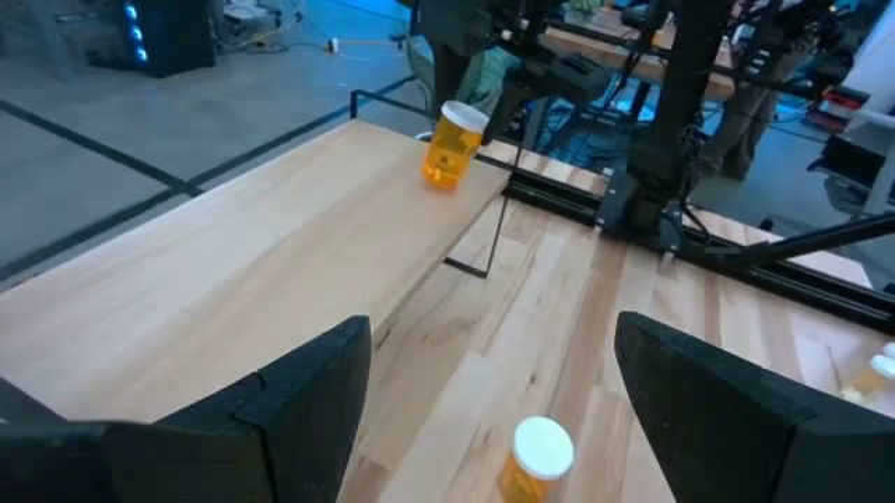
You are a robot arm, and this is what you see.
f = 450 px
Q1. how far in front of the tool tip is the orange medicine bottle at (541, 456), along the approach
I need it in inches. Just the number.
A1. 6.2

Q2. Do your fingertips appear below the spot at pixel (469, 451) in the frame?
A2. no

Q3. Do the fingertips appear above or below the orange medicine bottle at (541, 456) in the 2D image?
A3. above

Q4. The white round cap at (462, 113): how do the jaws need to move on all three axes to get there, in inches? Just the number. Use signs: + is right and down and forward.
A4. (-0.1, -1.5, 11.9)

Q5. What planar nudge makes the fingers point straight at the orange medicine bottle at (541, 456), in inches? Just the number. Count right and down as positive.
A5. (2.1, 7.4)

